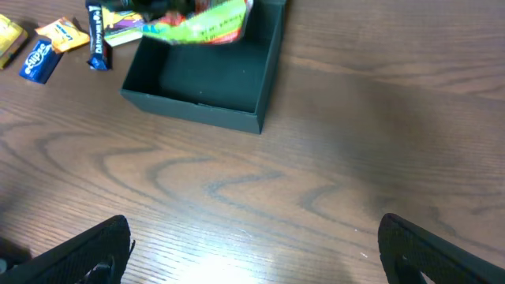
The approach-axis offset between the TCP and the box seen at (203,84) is 36.0 centimetres.
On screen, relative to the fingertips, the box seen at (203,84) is higher.
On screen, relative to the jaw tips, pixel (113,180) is higher.
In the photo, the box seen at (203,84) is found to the left of the gripper.
